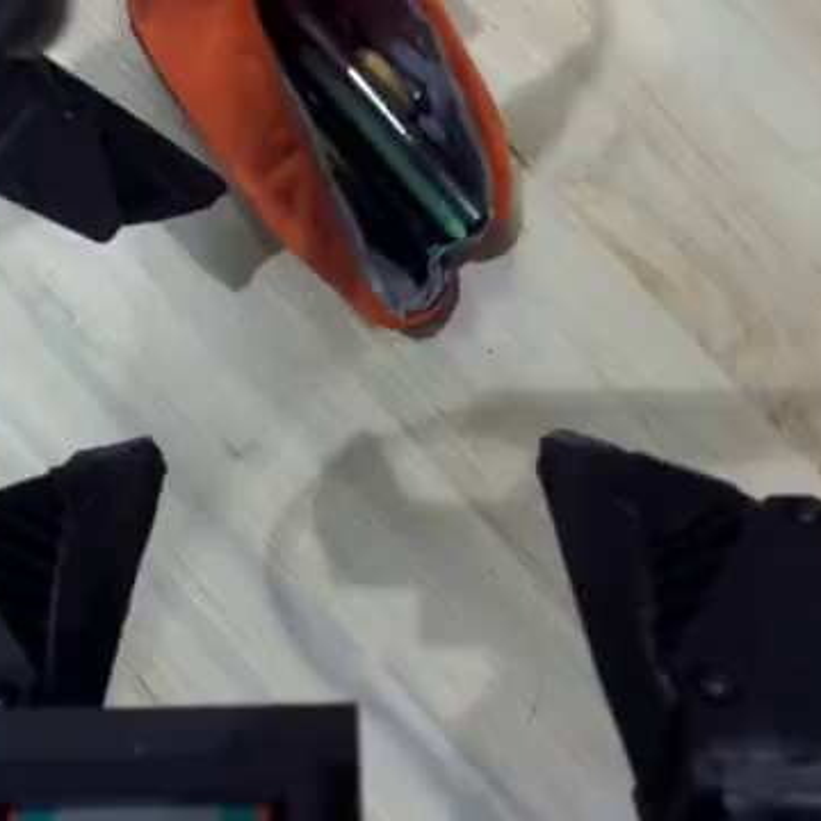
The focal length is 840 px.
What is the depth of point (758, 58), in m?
0.397
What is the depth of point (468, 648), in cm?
42.7
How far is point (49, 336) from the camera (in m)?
0.457
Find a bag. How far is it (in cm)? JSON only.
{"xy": [331, 94], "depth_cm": 38.2}
